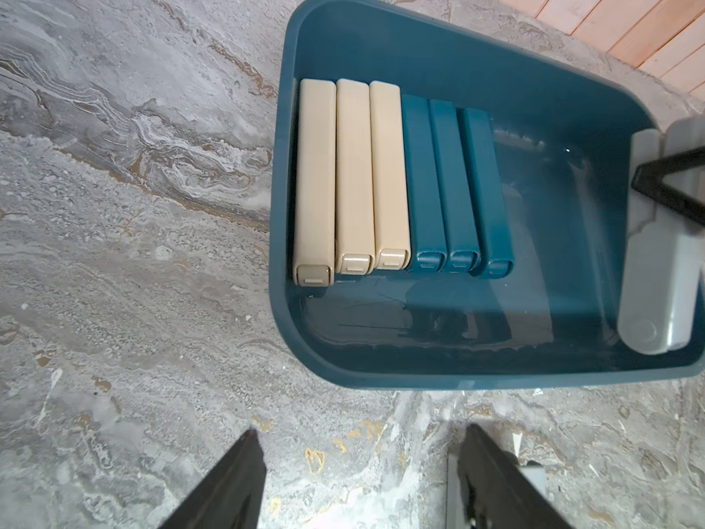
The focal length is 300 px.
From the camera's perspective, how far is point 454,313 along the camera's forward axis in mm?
246

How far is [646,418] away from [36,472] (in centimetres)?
47.2

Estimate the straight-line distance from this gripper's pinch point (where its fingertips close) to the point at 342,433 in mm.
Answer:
126

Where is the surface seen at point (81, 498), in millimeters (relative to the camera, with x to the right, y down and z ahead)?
(-148, 120, 166)

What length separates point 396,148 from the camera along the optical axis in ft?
0.748

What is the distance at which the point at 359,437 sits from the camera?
0.208 meters

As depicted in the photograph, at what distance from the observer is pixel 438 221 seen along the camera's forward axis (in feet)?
0.712

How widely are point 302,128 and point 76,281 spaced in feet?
0.551

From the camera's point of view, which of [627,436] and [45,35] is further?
[627,436]

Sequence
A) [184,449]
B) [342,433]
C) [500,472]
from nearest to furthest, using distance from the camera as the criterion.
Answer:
[500,472] → [184,449] → [342,433]

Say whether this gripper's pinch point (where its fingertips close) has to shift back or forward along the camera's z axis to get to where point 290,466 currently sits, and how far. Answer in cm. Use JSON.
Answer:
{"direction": "forward", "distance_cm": 9.9}

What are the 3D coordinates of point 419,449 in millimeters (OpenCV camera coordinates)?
(50, 128, 215)

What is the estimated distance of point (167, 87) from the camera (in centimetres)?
23.4

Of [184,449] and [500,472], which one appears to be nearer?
[500,472]

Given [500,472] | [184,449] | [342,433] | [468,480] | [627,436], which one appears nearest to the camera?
[500,472]

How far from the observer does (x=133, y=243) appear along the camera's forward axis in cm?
20.2

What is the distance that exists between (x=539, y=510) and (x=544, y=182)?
1.033 feet

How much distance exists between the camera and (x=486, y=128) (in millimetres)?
251

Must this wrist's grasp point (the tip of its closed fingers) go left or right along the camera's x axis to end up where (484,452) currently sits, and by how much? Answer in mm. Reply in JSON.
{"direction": "right", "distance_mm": 32}

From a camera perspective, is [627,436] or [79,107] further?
[627,436]

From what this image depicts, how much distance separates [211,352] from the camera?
198 millimetres

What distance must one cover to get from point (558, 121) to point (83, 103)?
0.391 metres

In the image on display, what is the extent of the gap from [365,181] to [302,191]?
4.8 cm

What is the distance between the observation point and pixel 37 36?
0.219 meters

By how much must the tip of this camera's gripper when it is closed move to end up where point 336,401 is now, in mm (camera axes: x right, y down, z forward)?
(-14, 39, 115)

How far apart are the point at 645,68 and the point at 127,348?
734mm

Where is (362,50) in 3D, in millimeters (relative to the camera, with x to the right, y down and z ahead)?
(8, -149, 223)
